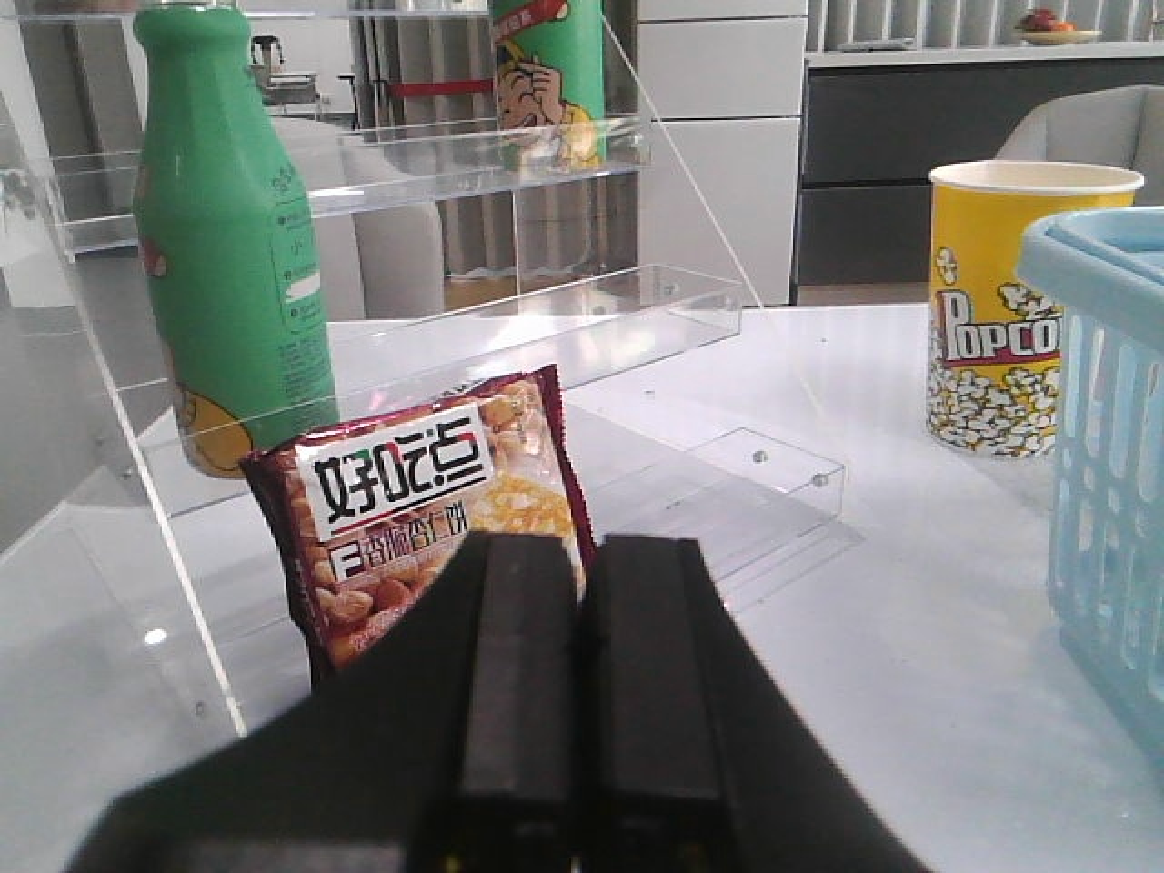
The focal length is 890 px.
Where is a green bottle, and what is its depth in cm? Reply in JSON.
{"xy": [228, 239], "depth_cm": 33.7}
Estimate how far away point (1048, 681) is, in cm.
38.7
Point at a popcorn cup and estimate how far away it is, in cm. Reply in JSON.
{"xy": [999, 301], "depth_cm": 54.6}
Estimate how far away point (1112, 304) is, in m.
0.299
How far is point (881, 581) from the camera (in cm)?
46.1
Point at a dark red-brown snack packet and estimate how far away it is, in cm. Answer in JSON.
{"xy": [428, 499], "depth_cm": 36.3}
